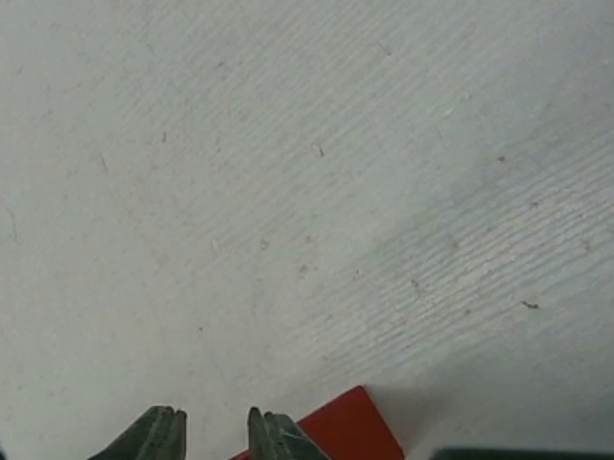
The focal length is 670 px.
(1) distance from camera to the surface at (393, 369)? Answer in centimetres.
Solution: 20.5 centimetres.
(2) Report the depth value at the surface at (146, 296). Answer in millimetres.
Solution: 257 millimetres.
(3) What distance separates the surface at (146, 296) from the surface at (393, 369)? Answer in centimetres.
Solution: 10.3 centimetres.
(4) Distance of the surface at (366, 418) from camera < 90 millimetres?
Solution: No.
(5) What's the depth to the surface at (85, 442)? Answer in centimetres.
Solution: 27.1 centimetres.
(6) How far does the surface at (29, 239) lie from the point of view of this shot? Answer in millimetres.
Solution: 296 millimetres.
